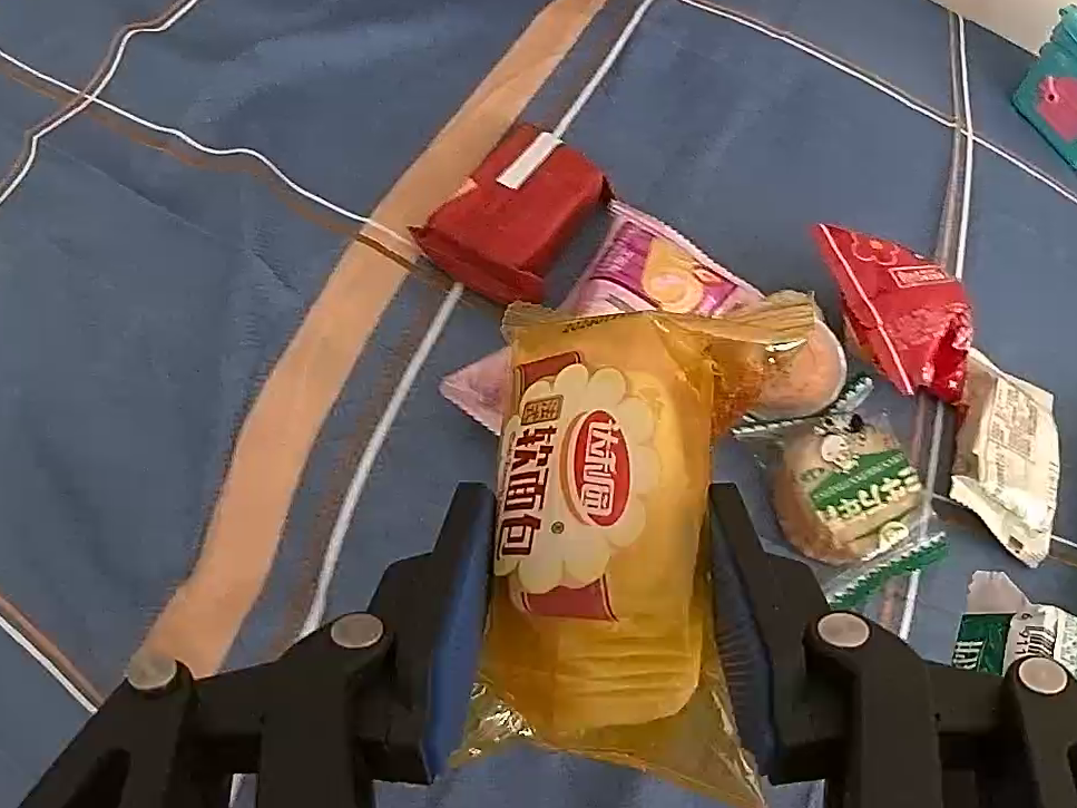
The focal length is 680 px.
<question>Can you see whether the yellow bread packet or the blue checked tablecloth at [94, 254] is farther from the camera?</question>
<answer>the blue checked tablecloth</answer>
<question>Along its longest axis, how long is the dark red box in millimeters? A rough figure will do.</question>
<answer>68 millimeters</answer>
<question>How far away from the viewer does the dark red box sit in millimeters? A rough figure will do.</question>
<answer>245 millimeters</answer>
